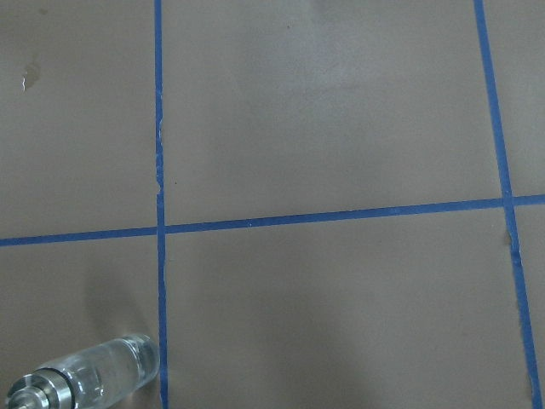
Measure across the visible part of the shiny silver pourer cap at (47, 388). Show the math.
Real size ≈ 4.6 cm
Edges: (10, 388), (70, 388)
Apparent size = 70 − 10 = 60 px
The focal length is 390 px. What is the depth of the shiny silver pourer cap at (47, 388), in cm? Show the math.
Distance = focal length × real size / apparent size = 390 × 4.6 / 60 = 29.9 cm
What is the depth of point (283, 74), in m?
0.490
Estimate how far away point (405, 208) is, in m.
0.447
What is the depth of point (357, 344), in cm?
43.7
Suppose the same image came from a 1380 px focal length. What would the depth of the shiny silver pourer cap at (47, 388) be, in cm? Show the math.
Distance = focal length × real size / apparent size = 1380 × 4.6 / 60 = 105.8 cm
